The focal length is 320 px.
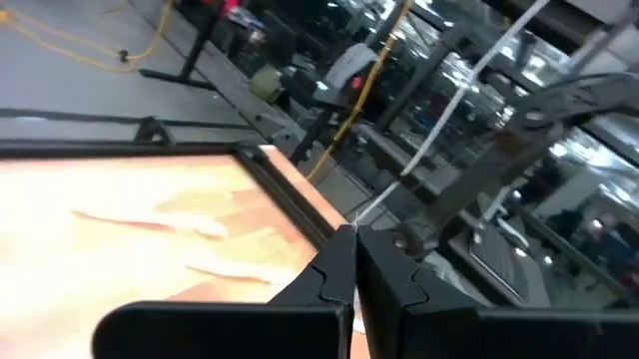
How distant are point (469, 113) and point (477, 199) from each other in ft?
9.509

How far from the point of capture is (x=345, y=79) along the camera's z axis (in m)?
2.996

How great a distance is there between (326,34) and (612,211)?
308.6cm

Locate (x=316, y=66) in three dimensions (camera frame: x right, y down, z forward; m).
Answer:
(-0.069, -1.203, 3.329)

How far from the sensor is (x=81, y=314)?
0.999ft

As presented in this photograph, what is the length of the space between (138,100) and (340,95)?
144.1 cm

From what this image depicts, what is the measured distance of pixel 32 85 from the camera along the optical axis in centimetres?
176.5

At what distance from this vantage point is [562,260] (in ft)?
9.531

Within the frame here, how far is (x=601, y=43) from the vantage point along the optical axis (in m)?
2.572

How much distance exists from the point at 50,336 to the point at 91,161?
255mm

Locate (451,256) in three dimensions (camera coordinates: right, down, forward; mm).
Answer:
(373, 214, 930)

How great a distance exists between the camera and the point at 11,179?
1.195 feet

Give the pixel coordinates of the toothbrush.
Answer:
(383, 196)

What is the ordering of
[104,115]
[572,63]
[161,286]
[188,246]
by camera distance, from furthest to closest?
1. [572,63]
2. [104,115]
3. [188,246]
4. [161,286]

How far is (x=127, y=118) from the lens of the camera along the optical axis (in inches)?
80.10

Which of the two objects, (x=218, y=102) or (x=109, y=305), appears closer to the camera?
(x=109, y=305)

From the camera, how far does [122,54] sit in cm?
261.9
